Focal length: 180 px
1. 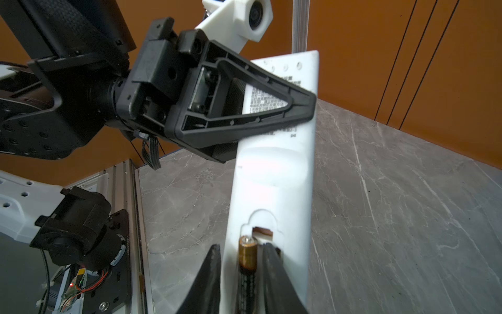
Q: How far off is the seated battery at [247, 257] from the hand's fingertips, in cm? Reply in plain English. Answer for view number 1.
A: Measured at the fingertips, my distance to the seated battery at [247, 257] is 0.6cm.
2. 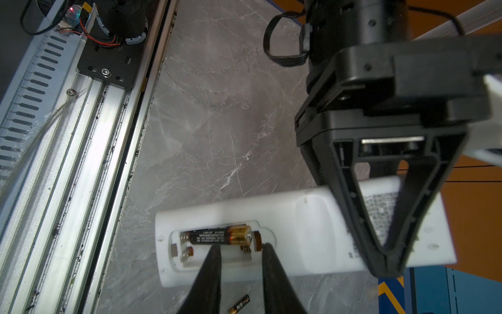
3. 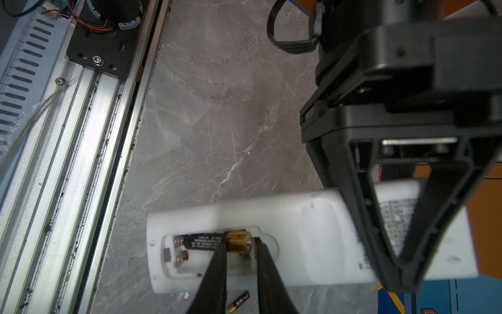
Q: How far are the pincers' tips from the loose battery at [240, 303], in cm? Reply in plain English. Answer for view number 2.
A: From the fingertips, the distance to the loose battery at [240, 303] comes to 31.0cm.
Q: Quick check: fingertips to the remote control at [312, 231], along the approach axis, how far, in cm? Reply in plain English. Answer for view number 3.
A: The approach depth from the fingertips to the remote control at [312, 231] is about 0.6cm.
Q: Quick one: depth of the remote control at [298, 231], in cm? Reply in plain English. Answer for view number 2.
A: From the look of it, the remote control at [298, 231] is 10.6cm from the camera.
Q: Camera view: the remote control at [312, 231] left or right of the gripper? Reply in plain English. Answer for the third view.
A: Relative to the end effector, the remote control at [312, 231] falls on the right.
